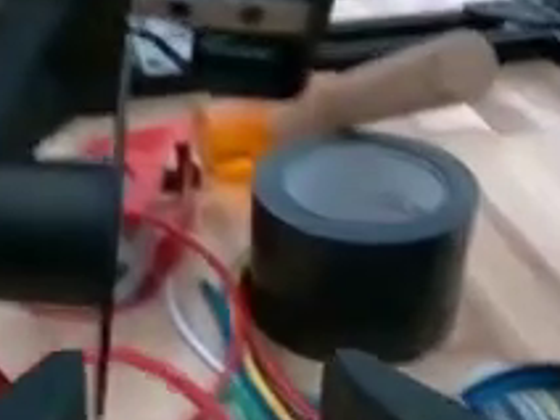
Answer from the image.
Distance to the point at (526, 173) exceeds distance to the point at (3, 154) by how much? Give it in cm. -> 41.9 cm
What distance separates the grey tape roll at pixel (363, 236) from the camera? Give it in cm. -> 38.4 cm
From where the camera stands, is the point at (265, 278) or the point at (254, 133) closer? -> the point at (265, 278)
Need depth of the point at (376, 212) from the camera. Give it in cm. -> 41.1 cm
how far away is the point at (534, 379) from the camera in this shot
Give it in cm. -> 39.3 cm
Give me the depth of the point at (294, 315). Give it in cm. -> 41.5 cm
